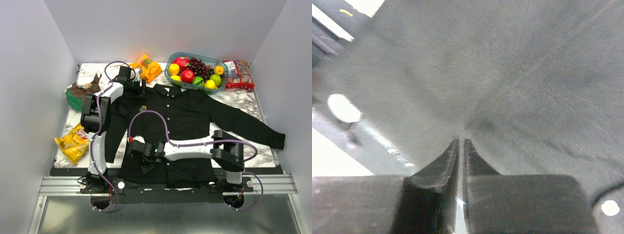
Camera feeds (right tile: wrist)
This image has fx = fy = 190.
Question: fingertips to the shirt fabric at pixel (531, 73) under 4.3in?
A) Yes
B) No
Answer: A

